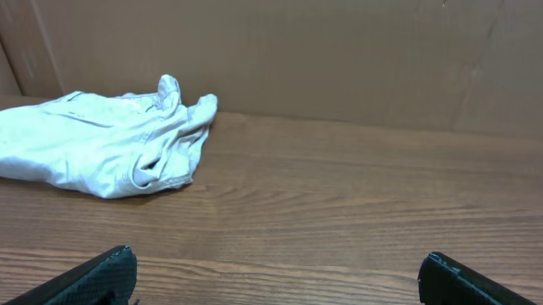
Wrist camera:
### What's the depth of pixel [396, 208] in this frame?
Close to 38.9 cm.

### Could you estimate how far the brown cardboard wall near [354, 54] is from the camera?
Roughly 55.4 cm.

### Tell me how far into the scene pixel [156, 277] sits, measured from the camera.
Looks like 27.8 cm.

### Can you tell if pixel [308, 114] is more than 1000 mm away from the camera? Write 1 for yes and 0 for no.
0

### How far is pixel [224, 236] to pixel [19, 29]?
Looks like 57.3 cm.

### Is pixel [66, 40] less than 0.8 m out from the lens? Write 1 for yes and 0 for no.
1

